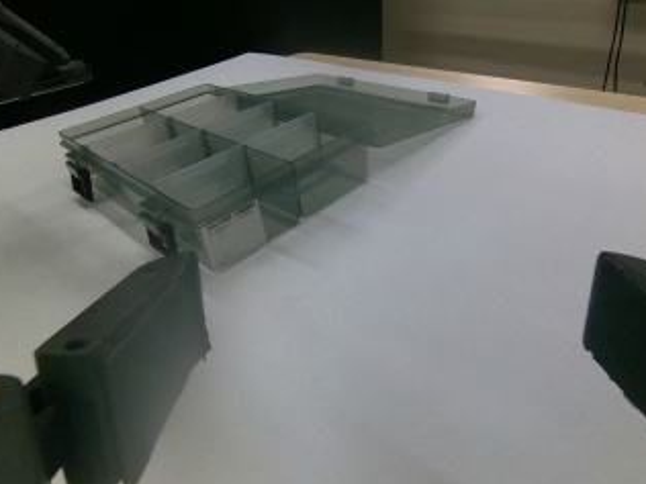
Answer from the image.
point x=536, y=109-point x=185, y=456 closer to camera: point x=185, y=456
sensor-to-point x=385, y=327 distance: 0.195 metres
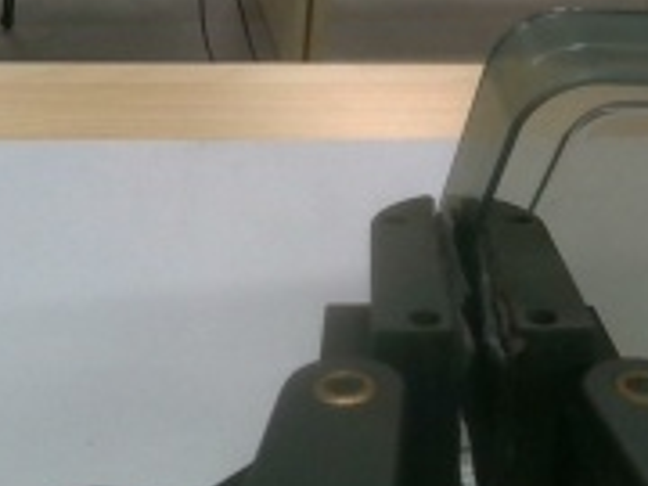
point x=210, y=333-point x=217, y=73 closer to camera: point x=210, y=333
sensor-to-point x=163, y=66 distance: 0.418 metres
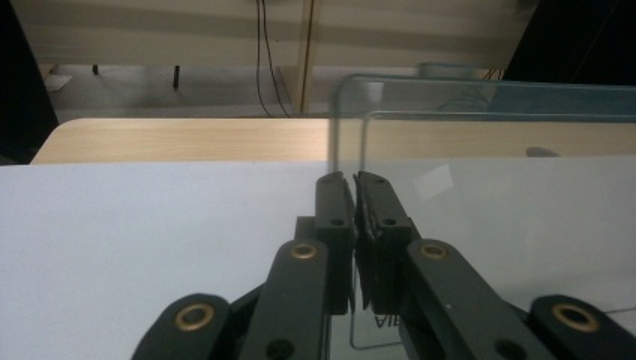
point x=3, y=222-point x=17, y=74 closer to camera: point x=3, y=222
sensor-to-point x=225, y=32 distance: 1.206 metres
